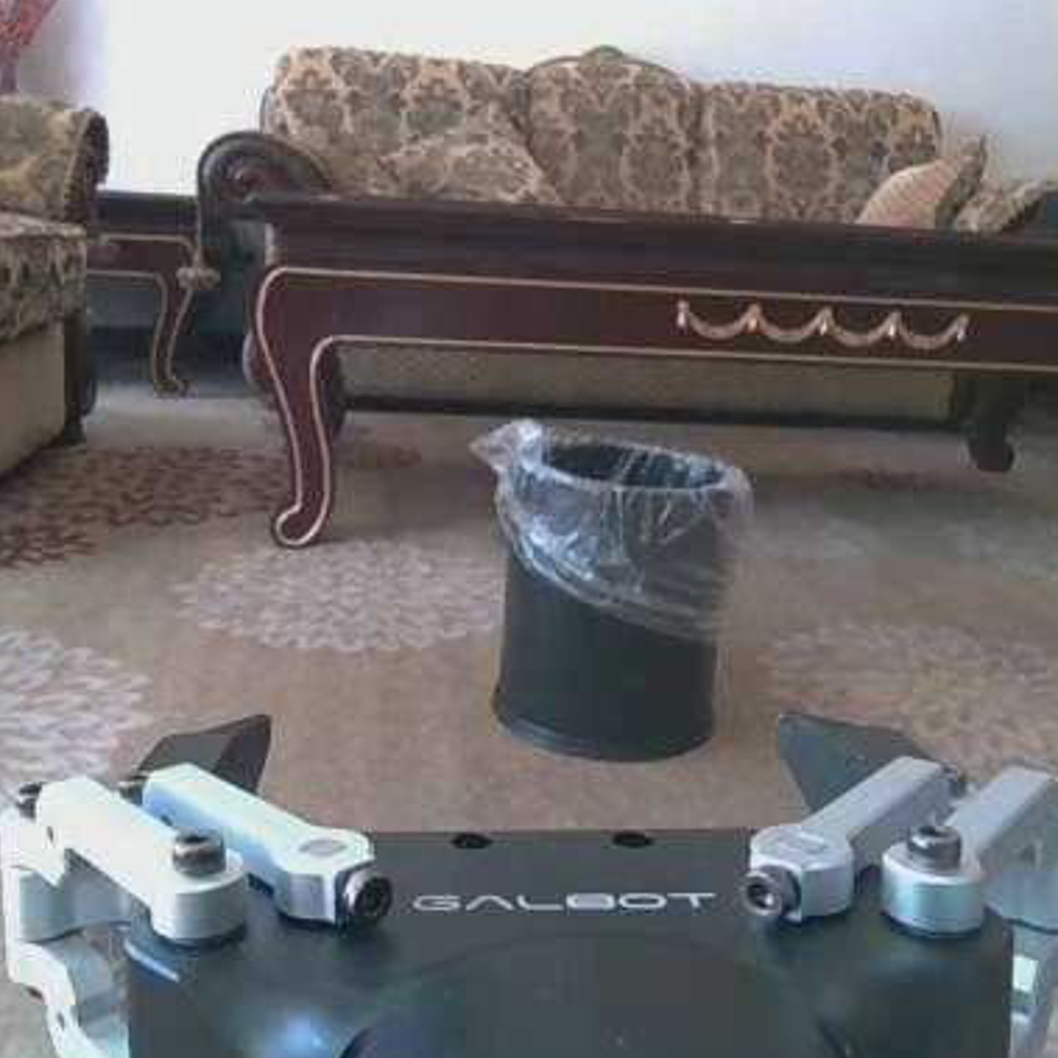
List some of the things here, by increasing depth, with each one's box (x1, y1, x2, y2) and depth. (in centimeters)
- clear plastic bag: [472, 419, 751, 639], 97.3 cm
- black trash can: [477, 422, 751, 762], 98.0 cm
- wooden side table: [89, 193, 218, 396], 270.5 cm
- patterned cushion: [857, 140, 985, 229], 300.3 cm
- patterned cushion: [380, 109, 558, 204], 307.4 cm
- patterned cushion: [262, 47, 522, 193], 316.0 cm
- patterned cushion: [525, 47, 698, 212], 327.5 cm
- floral patterned sofa: [260, 47, 1058, 422], 327.6 cm
- patterned cushion: [695, 84, 941, 223], 330.4 cm

